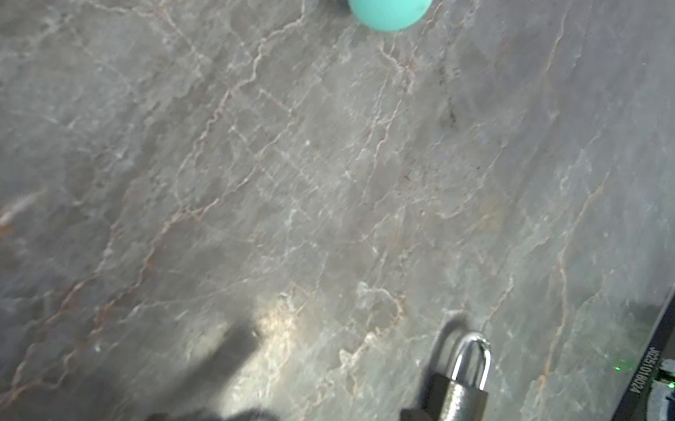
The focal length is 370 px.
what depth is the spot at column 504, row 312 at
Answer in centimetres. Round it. 21 cm
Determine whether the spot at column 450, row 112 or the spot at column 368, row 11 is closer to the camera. The spot at column 368, row 11
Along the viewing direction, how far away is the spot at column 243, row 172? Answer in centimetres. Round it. 12 cm
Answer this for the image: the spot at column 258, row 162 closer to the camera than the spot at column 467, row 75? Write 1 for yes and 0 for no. 1
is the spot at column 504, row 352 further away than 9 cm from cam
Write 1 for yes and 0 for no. 1
